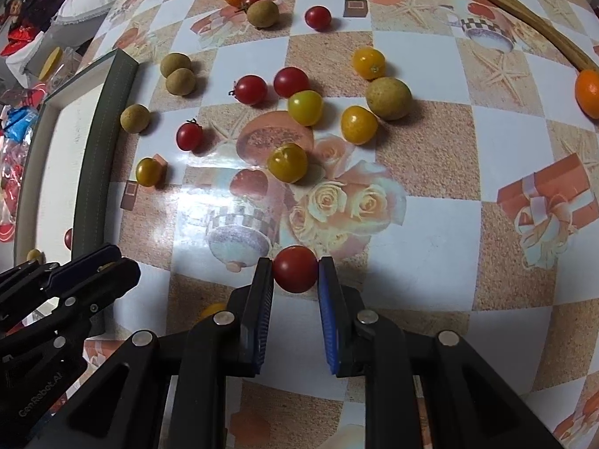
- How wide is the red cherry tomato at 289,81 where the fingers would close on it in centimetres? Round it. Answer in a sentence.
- Side to side, the width of the red cherry tomato at 289,81 is about 2 cm.
